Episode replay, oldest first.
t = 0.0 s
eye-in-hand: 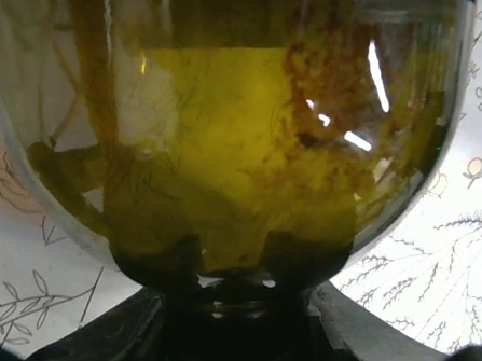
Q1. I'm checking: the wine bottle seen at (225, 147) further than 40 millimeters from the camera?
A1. Yes

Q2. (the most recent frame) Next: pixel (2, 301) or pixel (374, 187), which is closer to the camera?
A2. Pixel (374, 187)

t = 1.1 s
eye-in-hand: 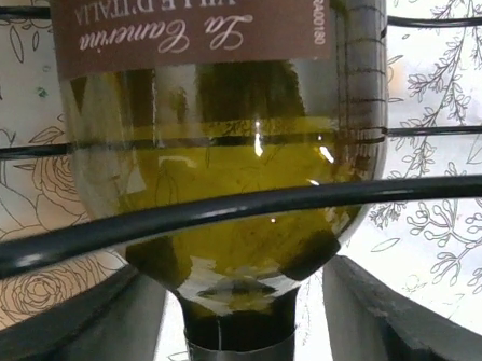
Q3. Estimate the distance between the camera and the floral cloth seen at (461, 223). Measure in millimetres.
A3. 201 millimeters

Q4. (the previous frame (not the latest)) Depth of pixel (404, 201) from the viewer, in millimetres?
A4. 86 millimeters

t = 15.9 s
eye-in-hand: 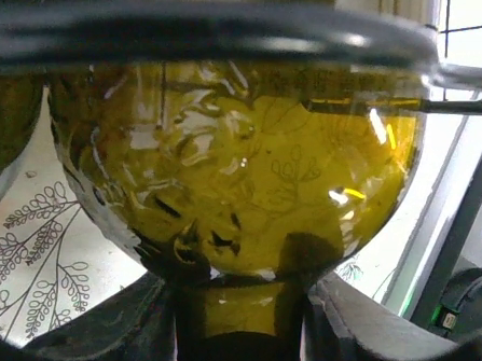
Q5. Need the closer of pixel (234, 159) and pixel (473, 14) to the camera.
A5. Pixel (234, 159)

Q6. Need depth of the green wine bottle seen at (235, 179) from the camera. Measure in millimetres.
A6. 77 millimeters

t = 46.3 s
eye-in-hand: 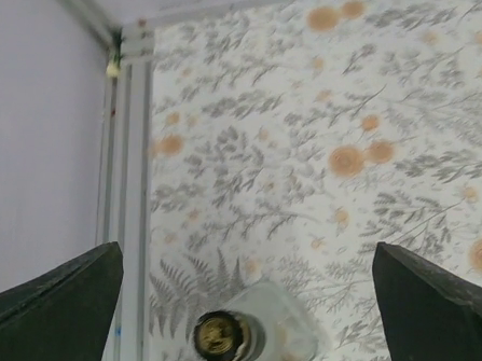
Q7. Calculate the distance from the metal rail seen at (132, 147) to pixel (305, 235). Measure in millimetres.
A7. 263 millimeters

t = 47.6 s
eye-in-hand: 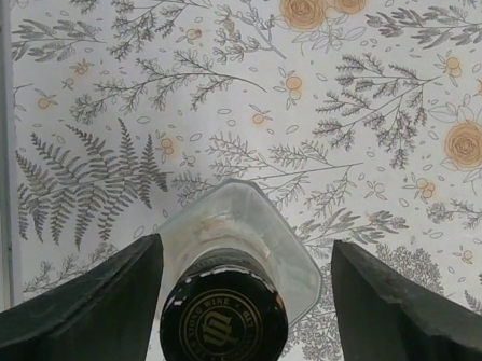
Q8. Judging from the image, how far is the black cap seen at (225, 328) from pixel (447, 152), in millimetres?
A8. 346 millimeters

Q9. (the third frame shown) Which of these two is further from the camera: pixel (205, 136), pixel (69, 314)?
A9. Pixel (69, 314)

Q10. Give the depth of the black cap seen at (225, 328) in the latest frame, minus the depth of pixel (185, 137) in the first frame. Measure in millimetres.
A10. 27 millimeters

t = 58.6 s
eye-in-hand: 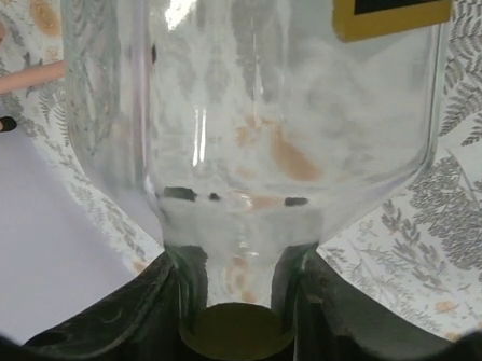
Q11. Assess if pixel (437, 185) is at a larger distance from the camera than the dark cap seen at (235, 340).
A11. Yes

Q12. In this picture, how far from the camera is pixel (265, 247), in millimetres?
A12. 110 millimeters

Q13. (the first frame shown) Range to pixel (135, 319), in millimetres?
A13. 96 millimeters

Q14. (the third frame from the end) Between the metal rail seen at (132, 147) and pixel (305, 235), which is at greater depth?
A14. The metal rail seen at (132, 147)

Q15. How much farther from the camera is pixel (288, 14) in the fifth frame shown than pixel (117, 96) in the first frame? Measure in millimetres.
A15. 324 millimeters

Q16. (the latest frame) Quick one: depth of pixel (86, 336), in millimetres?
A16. 72 millimeters

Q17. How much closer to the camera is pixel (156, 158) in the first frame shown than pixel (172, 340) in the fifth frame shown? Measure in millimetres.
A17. 25 millimeters

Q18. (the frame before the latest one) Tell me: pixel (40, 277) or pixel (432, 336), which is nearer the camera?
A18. Pixel (432, 336)

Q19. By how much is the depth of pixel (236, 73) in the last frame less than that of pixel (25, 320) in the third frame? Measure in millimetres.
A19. 42 millimeters

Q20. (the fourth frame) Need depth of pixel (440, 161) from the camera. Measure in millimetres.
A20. 512 millimeters

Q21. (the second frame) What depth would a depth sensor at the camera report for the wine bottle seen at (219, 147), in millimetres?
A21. 80 millimeters

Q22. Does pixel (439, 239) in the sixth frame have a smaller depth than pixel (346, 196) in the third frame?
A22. No

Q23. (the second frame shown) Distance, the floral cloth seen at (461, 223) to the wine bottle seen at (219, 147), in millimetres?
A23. 160 millimeters

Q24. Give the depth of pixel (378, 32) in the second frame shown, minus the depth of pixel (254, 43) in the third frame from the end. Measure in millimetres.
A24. -532 millimeters

